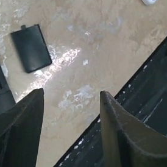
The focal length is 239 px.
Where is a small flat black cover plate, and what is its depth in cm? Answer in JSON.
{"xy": [32, 49], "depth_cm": 30.6}
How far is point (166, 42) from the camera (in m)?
0.405
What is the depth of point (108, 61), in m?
0.360
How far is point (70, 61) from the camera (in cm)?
33.3
